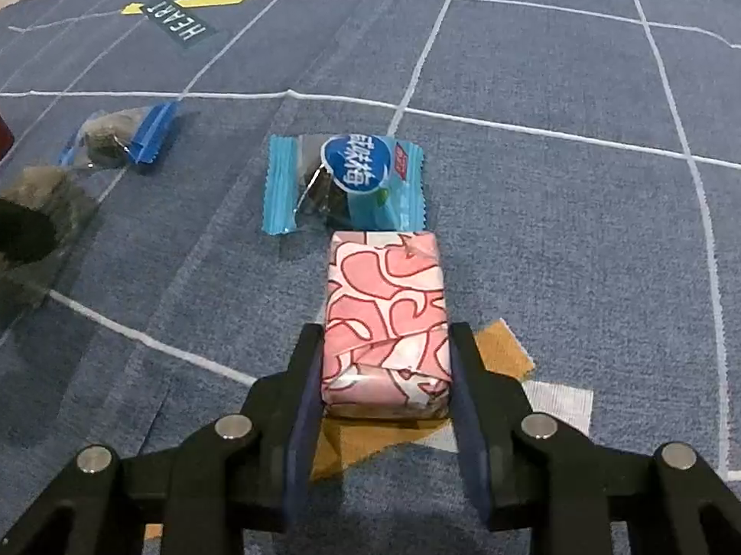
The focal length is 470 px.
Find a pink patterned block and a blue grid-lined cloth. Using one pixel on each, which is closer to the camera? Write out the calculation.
Pink patterned block: pixel (385, 313), depth ≈ 11.2 cm
Blue grid-lined cloth: pixel (674, 179), depth ≈ 15.9 cm
Comparison: 11.2 < 15.9
Answer: pink patterned block
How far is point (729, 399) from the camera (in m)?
0.103
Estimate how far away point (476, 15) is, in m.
0.255
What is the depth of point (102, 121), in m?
0.200
